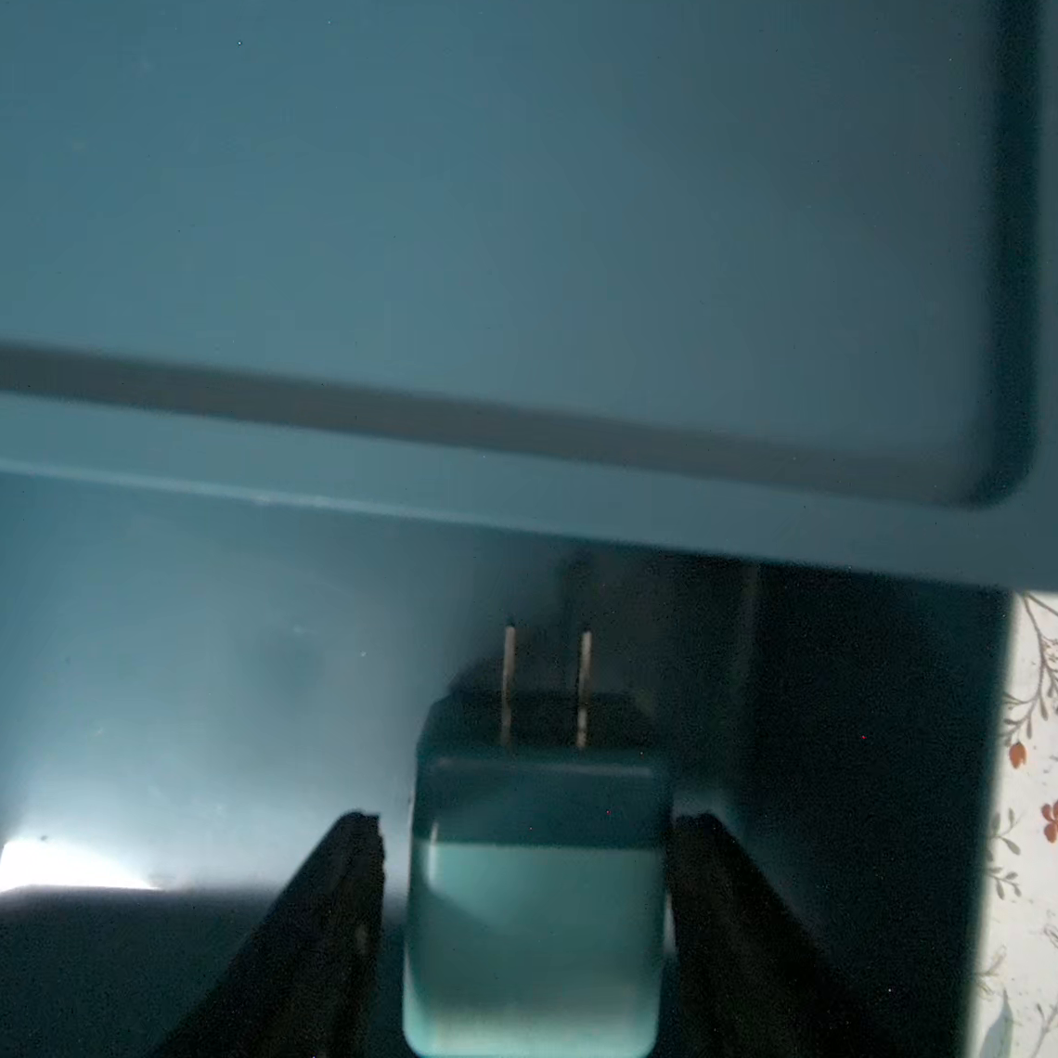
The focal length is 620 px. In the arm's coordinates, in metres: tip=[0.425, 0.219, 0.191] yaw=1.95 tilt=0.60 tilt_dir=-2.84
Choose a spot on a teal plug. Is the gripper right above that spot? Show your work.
Teal plug: at (535, 889)
Where the gripper would land: (543, 848)
Offset right in the picture ≈ -0.001 m
Offset up in the picture ≈ -0.003 m
Picture right, in the arm's axes = (cos(yaw), sin(yaw)) = (cos(1.95), sin(1.95)) = (-0.370, 0.929)
Picture up, in the arm's axes = (-sin(yaw), cos(yaw)) = (-0.929, -0.370)
Move = offset right × picture right + offset up × picture up = -0.001 × (-0.370, 0.929) + (-0.003) × (-0.929, -0.370) = (0.003, 0.000) m
Target = tip + move = (0.425, 0.219) + (0.003, 0.000) = (0.428, 0.219) m
Length of the move = √(0.003² + 0.000²) = 0.003 m
Lined up (within 0.02 m)? 0.003 < 0.02, so yes
